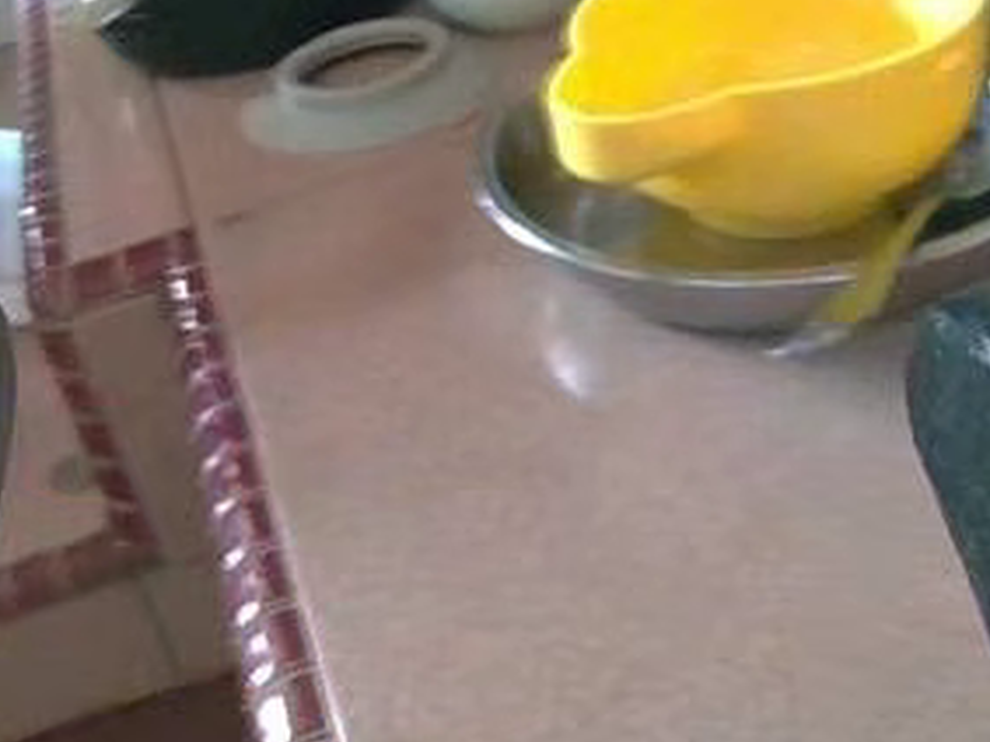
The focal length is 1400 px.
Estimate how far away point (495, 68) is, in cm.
51.5
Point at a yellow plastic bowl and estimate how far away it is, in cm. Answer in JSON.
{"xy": [760, 29], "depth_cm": 38.9}
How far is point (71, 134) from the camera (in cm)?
56.8
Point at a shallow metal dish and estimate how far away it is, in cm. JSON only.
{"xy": [683, 274], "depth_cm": 32.8}
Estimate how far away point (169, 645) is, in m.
0.529
